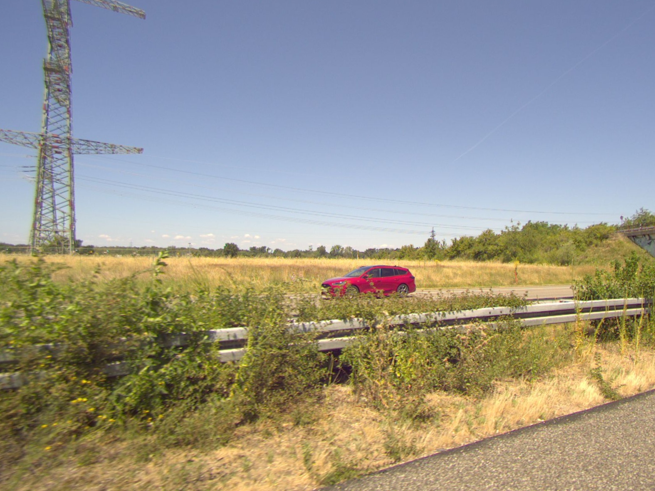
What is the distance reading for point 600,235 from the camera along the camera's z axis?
5948 cm

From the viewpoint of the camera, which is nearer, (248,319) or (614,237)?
(248,319)

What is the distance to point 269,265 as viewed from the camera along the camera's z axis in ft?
93.5

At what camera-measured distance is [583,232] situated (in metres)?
62.2

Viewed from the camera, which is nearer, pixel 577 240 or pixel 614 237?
pixel 614 237

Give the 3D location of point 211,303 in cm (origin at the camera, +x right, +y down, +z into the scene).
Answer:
(-110, 53, 398)

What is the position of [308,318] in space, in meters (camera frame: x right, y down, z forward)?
(-0.17, 0.66, 3.84)

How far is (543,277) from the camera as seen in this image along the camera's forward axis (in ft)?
119

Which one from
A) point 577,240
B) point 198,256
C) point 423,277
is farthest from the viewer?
point 577,240

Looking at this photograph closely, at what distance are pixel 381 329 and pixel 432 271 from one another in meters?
16.9

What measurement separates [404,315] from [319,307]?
0.97 meters

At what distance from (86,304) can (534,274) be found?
130 ft

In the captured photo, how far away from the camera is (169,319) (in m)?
3.66

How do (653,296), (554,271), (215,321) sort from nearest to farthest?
(215,321) → (653,296) → (554,271)

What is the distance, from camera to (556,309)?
6.16 metres

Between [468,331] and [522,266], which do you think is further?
[522,266]

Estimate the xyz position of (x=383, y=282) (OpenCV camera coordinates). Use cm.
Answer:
(256, 163, 1849)

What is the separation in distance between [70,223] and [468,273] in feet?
260

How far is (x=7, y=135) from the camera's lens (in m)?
80.2

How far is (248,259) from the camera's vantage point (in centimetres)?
3269

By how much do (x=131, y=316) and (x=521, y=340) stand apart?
14.1 ft

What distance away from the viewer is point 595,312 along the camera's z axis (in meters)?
6.60

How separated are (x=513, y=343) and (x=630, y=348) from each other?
281 centimetres
